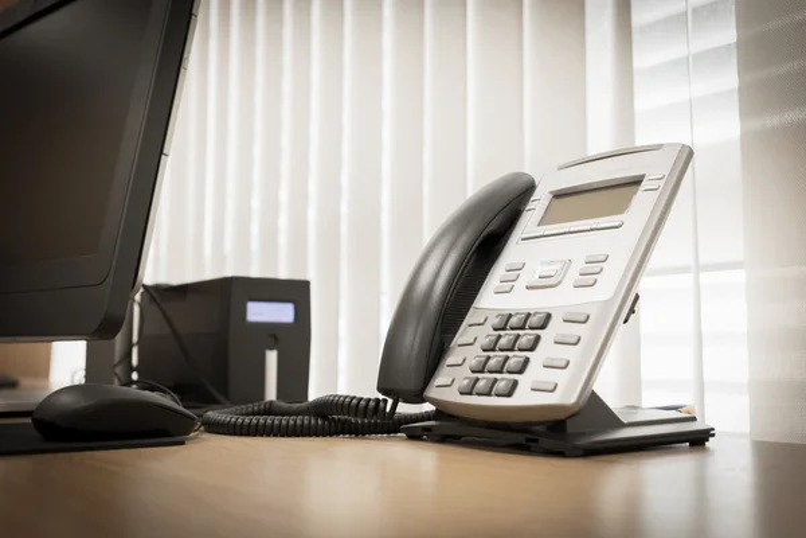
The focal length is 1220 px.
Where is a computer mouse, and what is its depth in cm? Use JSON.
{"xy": [109, 414], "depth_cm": 80.3}
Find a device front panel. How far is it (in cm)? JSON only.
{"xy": [560, 291], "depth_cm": 80.3}
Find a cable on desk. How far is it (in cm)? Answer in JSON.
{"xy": [312, 418], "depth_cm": 91.6}
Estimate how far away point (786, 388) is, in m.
1.136
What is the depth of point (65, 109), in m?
0.952
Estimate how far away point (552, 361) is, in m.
0.764
